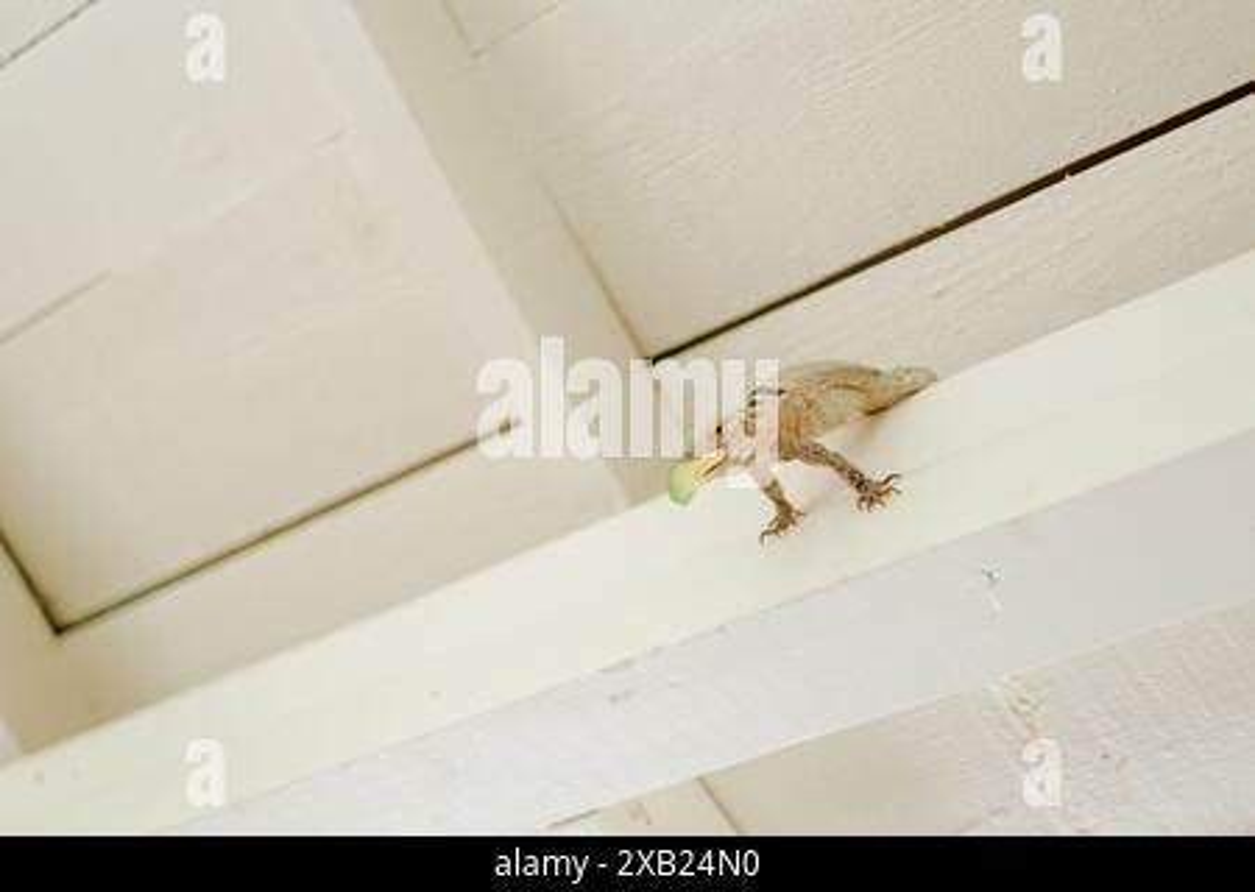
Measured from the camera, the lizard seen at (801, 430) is 820mm away.
